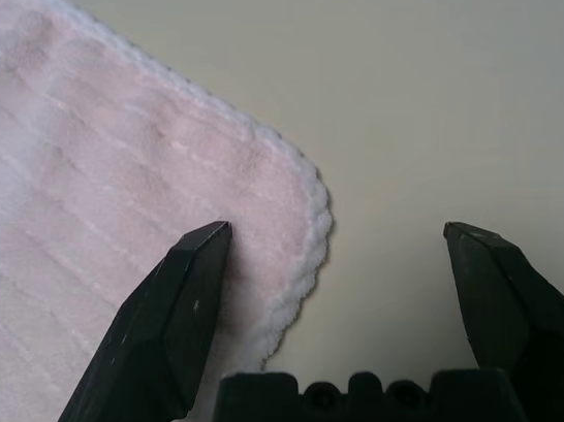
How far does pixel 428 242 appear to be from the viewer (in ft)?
0.42

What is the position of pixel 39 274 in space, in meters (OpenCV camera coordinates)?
(-0.077, 0.020, 0.131)

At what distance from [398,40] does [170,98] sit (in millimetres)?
92

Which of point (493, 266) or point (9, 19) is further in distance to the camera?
point (9, 19)

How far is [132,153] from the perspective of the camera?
0.481ft

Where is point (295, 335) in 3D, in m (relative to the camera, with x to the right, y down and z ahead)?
(0.004, 0.037, 0.120)

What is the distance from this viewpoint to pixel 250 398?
0.06 m

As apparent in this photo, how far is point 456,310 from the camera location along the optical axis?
120 millimetres

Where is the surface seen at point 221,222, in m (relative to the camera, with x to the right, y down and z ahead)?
(-0.019, 0.004, 0.128)

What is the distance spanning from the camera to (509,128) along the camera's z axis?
0.14 meters

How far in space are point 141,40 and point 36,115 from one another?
50mm

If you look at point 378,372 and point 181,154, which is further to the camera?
point 181,154

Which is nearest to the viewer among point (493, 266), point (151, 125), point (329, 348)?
point (493, 266)

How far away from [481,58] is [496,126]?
0.03 metres

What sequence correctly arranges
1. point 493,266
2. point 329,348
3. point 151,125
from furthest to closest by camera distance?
point 151,125, point 329,348, point 493,266

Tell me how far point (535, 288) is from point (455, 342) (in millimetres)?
41

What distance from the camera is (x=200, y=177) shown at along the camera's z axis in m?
0.14

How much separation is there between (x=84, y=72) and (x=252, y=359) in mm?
129

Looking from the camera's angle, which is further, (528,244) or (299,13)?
(299,13)

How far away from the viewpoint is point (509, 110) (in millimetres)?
144

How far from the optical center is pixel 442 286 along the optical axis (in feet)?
0.40

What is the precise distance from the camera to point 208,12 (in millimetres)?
171

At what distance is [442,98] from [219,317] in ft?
0.36
